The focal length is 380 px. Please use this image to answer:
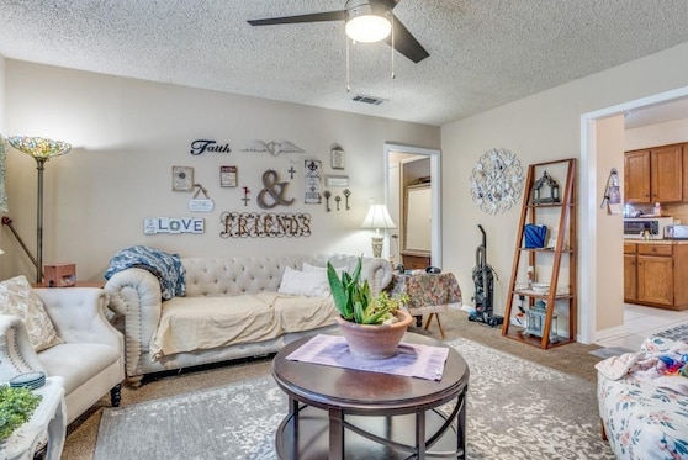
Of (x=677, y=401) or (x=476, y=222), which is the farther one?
(x=476, y=222)

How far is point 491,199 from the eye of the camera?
179 inches

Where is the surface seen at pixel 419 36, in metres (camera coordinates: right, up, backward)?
(0.56, 1.44, -2.77)

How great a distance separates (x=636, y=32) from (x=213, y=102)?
365 centimetres

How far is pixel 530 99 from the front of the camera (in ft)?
13.4

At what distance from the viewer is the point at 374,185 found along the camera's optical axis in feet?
15.7

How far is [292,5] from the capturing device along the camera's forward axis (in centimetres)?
237

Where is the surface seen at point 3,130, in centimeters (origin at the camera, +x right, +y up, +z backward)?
(-276, 81, -303)

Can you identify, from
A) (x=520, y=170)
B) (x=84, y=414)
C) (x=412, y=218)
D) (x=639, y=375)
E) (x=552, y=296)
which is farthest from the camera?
(x=412, y=218)

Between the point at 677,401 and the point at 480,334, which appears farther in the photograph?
the point at 480,334

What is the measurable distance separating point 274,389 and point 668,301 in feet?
17.4

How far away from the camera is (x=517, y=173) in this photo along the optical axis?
13.9 feet

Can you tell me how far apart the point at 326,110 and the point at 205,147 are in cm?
148

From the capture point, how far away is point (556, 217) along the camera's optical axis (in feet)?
12.6

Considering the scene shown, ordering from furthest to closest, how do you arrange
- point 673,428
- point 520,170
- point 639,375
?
point 520,170, point 639,375, point 673,428

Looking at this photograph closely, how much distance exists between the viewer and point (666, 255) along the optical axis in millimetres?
4956

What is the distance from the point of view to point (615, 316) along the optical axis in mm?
3987

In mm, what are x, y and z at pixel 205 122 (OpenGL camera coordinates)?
(-1415, 1098, -3808)

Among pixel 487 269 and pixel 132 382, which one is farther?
pixel 487 269

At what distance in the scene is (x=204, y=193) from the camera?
12.5 ft

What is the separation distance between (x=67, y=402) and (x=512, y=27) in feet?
11.6

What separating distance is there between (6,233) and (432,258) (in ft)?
15.3

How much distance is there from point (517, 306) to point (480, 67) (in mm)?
2628
